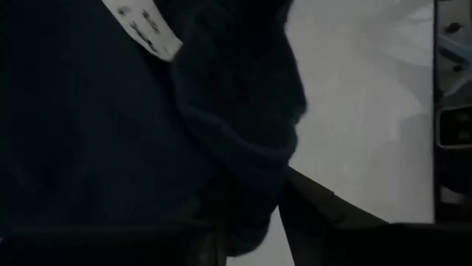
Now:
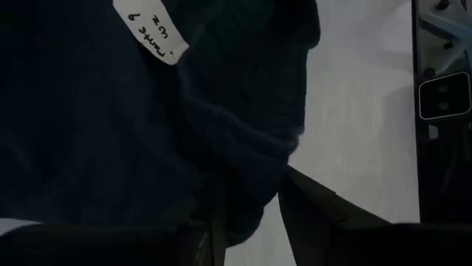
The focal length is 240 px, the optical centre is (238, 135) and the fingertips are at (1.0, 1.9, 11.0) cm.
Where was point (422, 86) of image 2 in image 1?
[442, 113]
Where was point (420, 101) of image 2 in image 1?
[439, 128]
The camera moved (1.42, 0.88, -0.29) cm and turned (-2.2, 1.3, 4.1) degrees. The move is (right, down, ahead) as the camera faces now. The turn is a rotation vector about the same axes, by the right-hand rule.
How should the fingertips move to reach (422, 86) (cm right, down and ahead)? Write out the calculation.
Same point in image 1: (442, 113)
Lens distortion: small
With the camera's turn undone = (442, 113) rotated by (2.2, -1.3, -4.1) degrees = (431, 90)
Disparity in x = 431 - 422 = 9 px, too small to triangulate
Depth by eye ≈ 26.1 cm
Right of the camera ≈ 20.4 cm
Down from the camera ≈ -5.4 cm
From the fingertips = (right, down, depth) - fingertips = (20.4, -5.4, 26.1) - (1.0, 1.9, 11.0) = (19.4, -7.3, 15.1) cm
Between the fingers? no
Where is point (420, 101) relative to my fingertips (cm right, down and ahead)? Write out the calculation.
Same point in image 1: (439, 128)
Lens distortion: small
With the camera's turn undone = (439, 128) rotated by (2.2, -1.3, -4.1) degrees = (429, 105)
Disparity in x = 429 - 420 = 9 px, too small to triangulate
Depth by eye ≈ 25.9 cm
Right of the camera ≈ 20.0 cm
Down from the camera ≈ -3.7 cm
From the fingertips = (right, down, depth) - fingertips = (20.0, -3.7, 25.9) - (1.0, 1.9, 11.0) = (19.0, -5.6, 14.9) cm
Between the fingers? no
